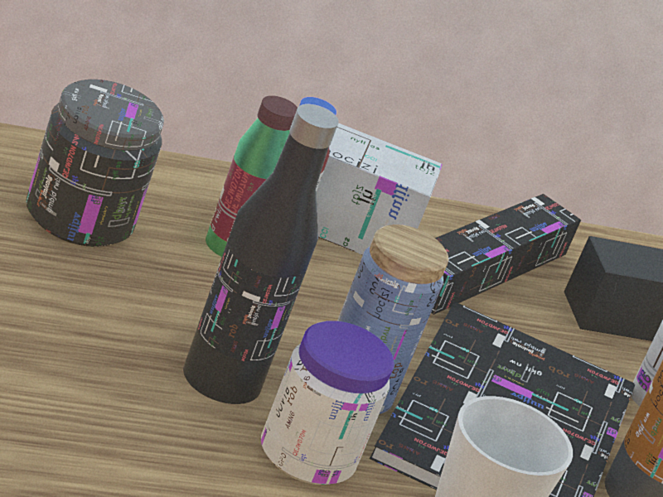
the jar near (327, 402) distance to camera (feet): 5.0
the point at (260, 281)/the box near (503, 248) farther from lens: box near (503, 248)
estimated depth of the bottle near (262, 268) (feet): 5.1
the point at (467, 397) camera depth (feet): 5.6
